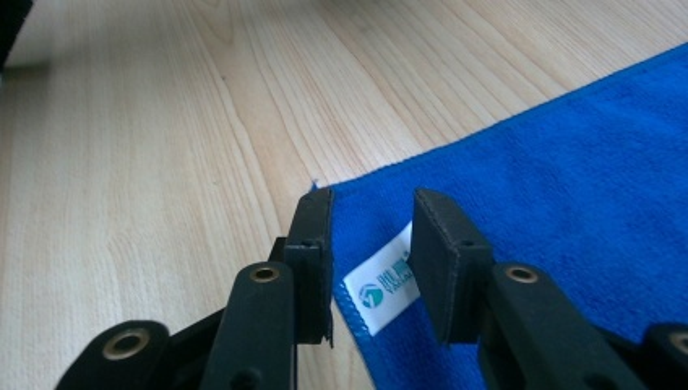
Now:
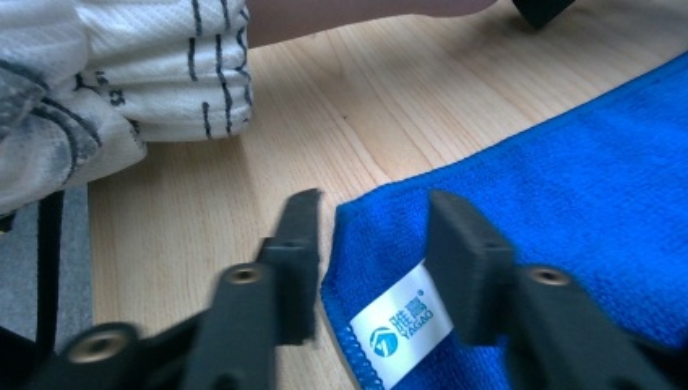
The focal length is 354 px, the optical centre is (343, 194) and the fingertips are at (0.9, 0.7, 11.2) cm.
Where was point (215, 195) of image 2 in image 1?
[101, 137]
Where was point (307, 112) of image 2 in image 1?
[193, 71]
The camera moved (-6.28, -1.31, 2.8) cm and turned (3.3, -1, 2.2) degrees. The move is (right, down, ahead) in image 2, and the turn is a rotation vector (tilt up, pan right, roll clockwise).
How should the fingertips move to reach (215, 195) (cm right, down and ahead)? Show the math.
In image 1: (101, 137)
Lens distortion: small
Corrected for the turn = (101, 137) rotated by (-3.3, 1, -2.2) degrees = (110, 167)
Parallax in x = 110 - 215 = -105 px
Pixels from centre = 110 - 343 = -233 px
Depth = (focal length × move right - pixels from centre × move ahead) / parallax = (354 × (-6.28) - (-233) × 2.8) / (-105) = (-2223.12 - (-652.4)) / (-105) = -1570.72 / (-105) = 15.0 cm
Right of the camera = (x - centre x) × depth / focal length = (215 - 343) × 15.0 / 354 = -5.4 cm
Down from the camera = (y - centre y) × depth / focal length = (195 - 194) × 15.0 / 354 = 0.0 cm
From the fingertips = (right, down, depth) - fingertips = (-5.4, 0.0, 15.0) - (0.9, 0.7, 11.2) = (-6.3, -0.7, 3.8) cm
Is that point where the fingertips would close? no
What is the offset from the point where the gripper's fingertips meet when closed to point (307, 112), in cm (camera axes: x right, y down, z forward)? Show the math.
In image 1: (193, 71)
Lens distortion: small
Corrected for the turn = (193, 71) rotated by (-3.3, 1, -2.2) degrees = (199, 100)
Parallax in x = 199 - 307 = -108 px
Pixels from centre = 199 - 343 = -144 px
Depth = (focal length × move right - pixels from centre × move ahead) / parallax = (354 × (-6.28) - (-144) × 2.8) / (-108) = (-2223.12 - (-403.2)) / (-108) = -1819.92 / (-108) = 16.9 cm
Right of the camera = (x - centre x) × depth / focal length = (307 - 343) × 16.9 / 354 = -1.7 cm
Down from the camera = (y - centre y) × depth / focal length = (112 - 194) × 16.9 / 354 = -3.9 cm
From the fingertips = (right, down, depth) - fingertips = (-1.7, -3.9, 16.9) - (0.9, 0.7, 11.2) = (-2.6, -4.6, 5.7) cm
Is that point where the fingertips would close? no
